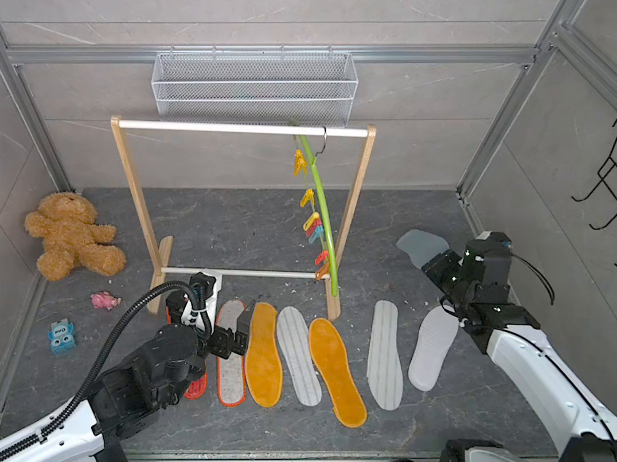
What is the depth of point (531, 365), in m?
0.52
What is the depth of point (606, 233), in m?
0.80
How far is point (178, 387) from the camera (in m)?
0.57
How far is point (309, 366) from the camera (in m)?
0.89
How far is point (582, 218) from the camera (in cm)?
86.2
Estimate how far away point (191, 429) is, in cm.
82.2
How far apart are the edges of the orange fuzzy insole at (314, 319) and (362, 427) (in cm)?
23.5
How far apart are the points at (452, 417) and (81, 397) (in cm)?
71.6
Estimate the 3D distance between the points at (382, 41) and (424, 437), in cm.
83.5
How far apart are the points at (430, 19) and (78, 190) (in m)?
1.02
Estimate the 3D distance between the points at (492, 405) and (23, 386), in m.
0.97
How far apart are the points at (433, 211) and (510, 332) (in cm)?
68.1
